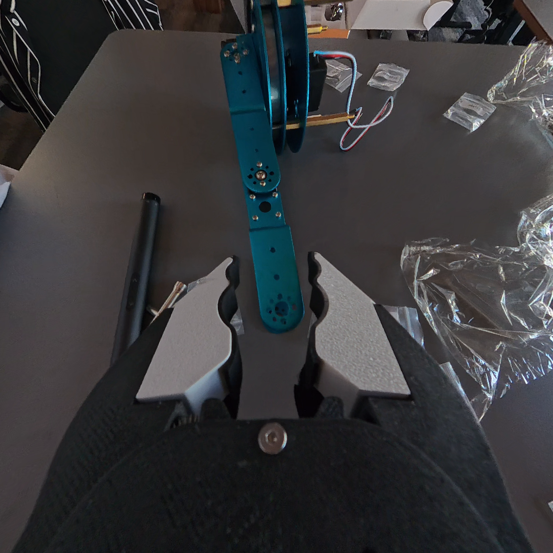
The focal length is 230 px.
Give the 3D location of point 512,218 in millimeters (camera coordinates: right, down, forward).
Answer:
(225, -55, 221)

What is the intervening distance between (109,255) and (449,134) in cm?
37.9

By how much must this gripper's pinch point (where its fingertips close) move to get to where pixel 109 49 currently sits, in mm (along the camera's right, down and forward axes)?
(-235, -307, 175)

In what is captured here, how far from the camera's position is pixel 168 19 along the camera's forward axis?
244.6cm

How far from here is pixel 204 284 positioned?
107 millimetres

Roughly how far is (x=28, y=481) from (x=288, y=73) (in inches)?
13.34

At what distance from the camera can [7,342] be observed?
0.176 metres

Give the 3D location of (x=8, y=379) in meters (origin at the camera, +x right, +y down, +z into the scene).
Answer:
(-0.192, 0.074, 0.166)

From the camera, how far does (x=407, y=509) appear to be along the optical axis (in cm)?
4.1

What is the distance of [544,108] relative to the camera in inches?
10.40

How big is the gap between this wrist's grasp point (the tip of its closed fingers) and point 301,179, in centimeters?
12.5

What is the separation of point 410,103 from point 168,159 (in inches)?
11.65

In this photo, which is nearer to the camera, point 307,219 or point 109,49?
point 307,219

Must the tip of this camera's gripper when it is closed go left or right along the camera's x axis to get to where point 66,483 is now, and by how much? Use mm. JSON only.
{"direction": "left", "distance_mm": 41}

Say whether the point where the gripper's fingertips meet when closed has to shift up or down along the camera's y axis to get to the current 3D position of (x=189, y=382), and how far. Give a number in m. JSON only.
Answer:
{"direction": "down", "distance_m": 0.043}

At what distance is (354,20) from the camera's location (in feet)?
2.898

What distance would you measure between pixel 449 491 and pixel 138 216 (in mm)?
244

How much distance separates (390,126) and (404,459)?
326 millimetres

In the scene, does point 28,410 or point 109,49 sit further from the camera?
point 109,49

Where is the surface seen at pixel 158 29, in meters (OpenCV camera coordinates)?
(-0.460, -0.967, 0.908)

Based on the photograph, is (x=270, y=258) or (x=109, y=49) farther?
(x=109, y=49)

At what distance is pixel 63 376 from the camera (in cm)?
16.7

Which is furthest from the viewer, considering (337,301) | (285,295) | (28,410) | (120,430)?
(28,410)

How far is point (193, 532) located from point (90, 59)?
130.7 centimetres

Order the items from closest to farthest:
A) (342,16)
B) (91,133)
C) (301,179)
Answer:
(301,179), (91,133), (342,16)

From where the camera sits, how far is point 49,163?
246 mm

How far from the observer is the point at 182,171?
9.57 inches
